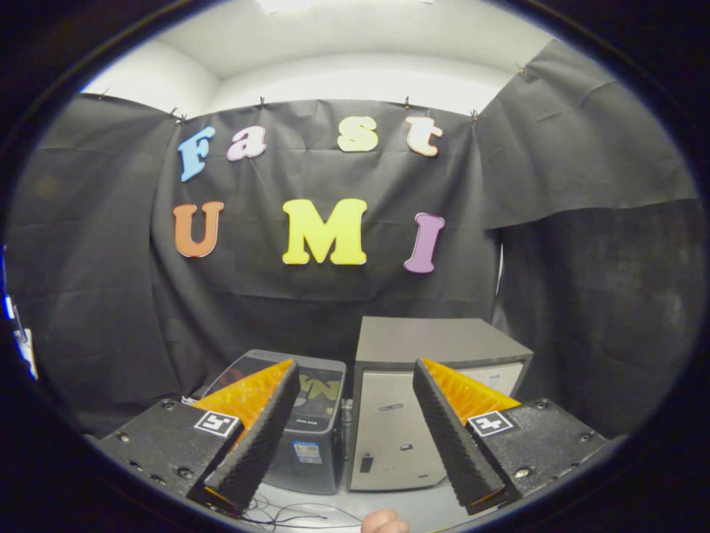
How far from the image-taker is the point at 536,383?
0.570 meters

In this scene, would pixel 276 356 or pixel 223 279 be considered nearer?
pixel 276 356

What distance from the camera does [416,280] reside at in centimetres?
102.0

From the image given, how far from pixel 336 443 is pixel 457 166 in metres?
1.312

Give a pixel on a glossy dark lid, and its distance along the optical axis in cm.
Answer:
[323,385], 62.6 cm

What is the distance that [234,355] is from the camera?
1.036 m

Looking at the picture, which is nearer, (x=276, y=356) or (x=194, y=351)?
(x=276, y=356)

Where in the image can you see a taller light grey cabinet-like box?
[397, 422]

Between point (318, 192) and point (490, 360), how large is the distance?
0.934 metres

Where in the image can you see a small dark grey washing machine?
(312, 437)

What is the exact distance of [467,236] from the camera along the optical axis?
3.251ft

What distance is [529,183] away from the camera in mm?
625

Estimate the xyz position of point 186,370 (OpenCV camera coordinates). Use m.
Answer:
(-0.987, 0.685, 0.981)

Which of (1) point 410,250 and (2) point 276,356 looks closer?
(2) point 276,356

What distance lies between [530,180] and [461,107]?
31.40 inches

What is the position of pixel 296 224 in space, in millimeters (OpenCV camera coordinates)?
(-251, -205, 984)

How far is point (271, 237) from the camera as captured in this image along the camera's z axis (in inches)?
38.84

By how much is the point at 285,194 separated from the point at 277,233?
0.202 m

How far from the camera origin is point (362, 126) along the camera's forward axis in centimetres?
96.1

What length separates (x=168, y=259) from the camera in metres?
0.969
